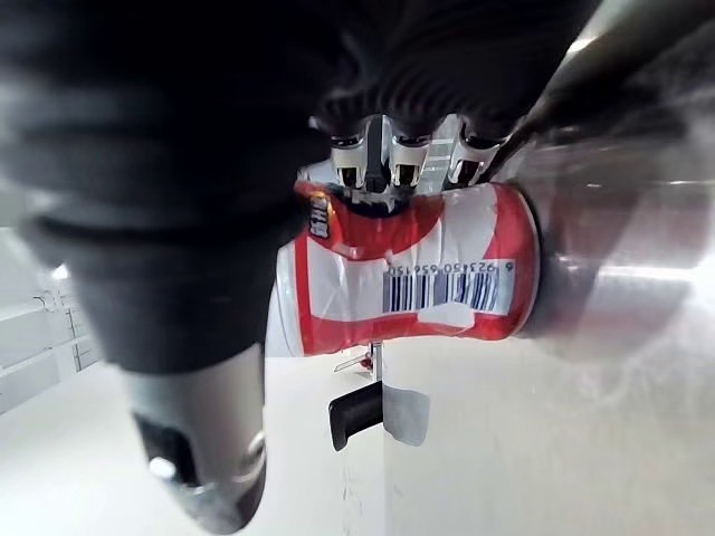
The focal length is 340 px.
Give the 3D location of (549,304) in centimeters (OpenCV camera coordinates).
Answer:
(8.0, 0.9, 13.4)

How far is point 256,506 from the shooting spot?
0.09m

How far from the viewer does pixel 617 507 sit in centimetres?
11.0

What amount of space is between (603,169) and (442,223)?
53mm

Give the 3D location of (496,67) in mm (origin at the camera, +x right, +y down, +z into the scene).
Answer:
(30, -44, 69)

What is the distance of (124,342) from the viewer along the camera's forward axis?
2.25 inches

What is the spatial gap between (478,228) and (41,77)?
0.13 metres

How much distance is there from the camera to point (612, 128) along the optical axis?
0.349 ft

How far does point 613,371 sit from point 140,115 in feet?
0.46

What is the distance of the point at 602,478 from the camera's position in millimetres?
116

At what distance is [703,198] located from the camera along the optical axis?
8.1 cm

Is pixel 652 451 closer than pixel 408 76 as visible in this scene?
No

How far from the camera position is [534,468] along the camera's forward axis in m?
0.15

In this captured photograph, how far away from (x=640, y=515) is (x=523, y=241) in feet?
0.31

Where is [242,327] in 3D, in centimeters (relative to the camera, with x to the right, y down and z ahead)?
(-2.0, 0.9, 6.4)

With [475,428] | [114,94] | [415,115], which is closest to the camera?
[114,94]

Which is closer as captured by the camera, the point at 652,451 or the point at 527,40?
the point at 527,40

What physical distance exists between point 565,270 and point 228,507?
0.13 metres

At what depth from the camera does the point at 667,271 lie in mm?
91

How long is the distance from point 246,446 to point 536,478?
14.4 cm

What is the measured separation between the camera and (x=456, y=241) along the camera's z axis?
0.13 meters

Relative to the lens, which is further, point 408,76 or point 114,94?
point 408,76

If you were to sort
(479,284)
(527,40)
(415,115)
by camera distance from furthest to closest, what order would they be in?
(479,284) → (415,115) → (527,40)
